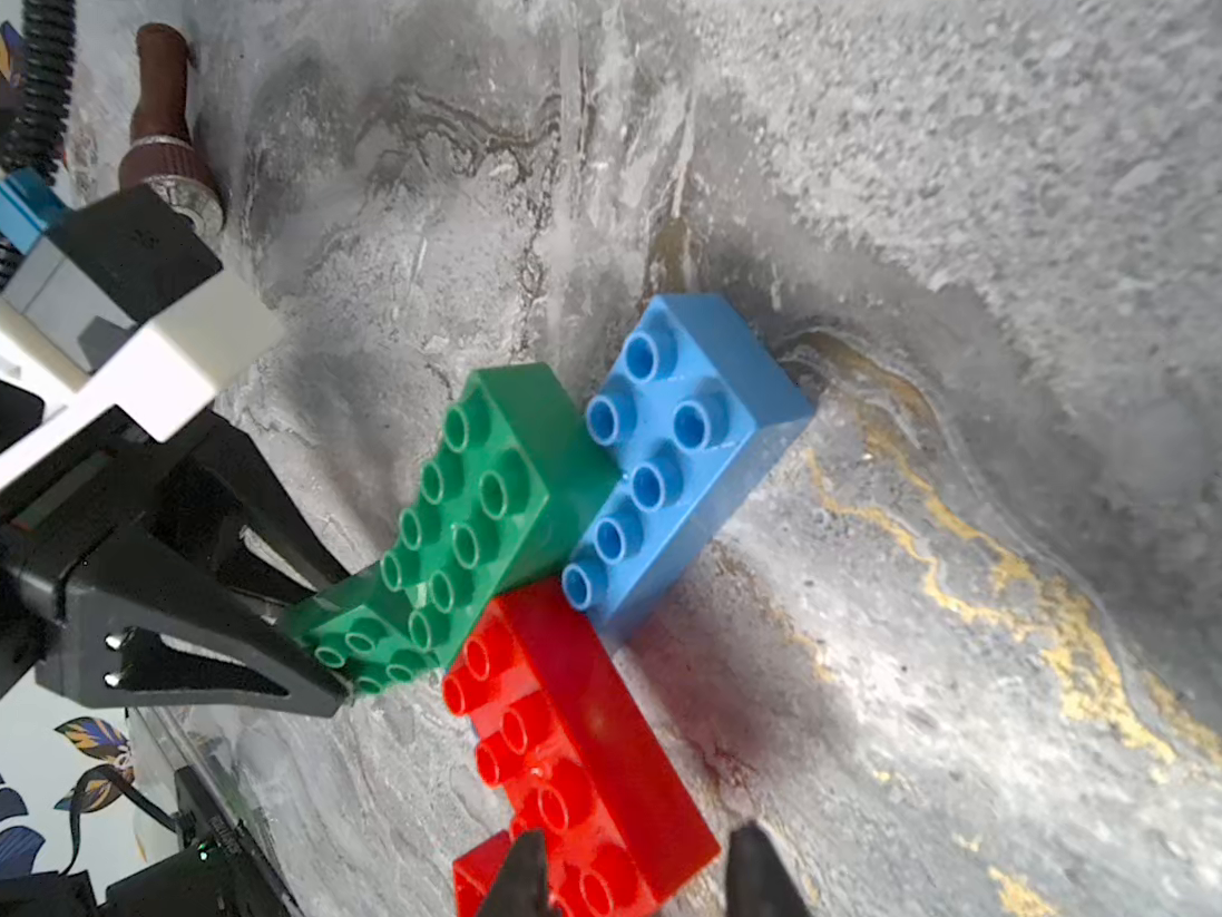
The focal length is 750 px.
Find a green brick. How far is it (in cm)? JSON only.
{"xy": [518, 478], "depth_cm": 14.3}
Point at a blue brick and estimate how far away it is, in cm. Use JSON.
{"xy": [696, 413], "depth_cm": 13.1}
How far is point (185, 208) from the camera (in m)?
0.319
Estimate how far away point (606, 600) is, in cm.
15.5
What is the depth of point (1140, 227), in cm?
10.2
